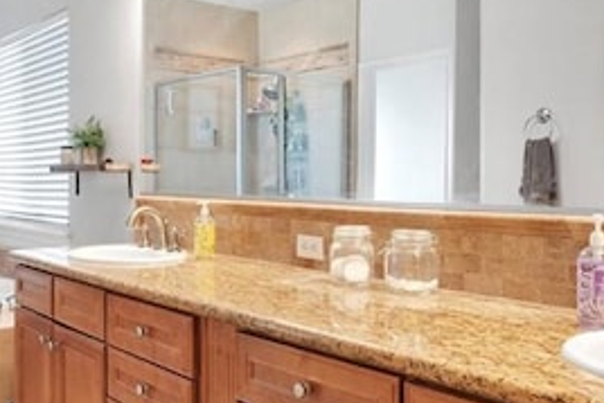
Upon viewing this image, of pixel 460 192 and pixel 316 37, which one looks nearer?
pixel 460 192

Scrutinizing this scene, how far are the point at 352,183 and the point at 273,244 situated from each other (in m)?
0.36

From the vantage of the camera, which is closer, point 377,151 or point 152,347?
point 152,347

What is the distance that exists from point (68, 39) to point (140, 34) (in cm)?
71

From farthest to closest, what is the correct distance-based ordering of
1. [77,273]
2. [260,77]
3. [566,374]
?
[260,77], [77,273], [566,374]

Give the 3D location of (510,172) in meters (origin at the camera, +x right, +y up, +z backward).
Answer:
(0.45, 0.07, -1.61)

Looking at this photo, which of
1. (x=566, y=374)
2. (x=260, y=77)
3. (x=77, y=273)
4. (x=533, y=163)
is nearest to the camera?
(x=566, y=374)

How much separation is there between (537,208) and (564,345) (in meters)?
0.50

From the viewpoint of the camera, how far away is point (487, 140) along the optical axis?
5.41ft

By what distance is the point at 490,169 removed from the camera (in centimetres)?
165

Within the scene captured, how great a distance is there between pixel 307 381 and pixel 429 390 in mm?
251

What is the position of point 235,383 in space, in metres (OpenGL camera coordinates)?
(-0.14, -0.37, -1.38)

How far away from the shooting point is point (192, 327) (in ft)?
4.87

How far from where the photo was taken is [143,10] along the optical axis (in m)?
2.65

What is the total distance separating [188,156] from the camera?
255 centimetres

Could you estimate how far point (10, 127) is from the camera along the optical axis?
378 centimetres

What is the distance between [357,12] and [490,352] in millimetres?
1145

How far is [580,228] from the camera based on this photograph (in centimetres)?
147

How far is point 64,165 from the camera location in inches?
115

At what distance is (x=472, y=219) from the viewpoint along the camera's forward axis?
166cm

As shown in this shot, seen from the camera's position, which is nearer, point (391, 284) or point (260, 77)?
point (391, 284)

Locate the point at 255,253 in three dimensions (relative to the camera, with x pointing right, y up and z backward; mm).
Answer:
(-162, -170, -2229)

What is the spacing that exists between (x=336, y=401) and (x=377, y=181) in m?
0.84
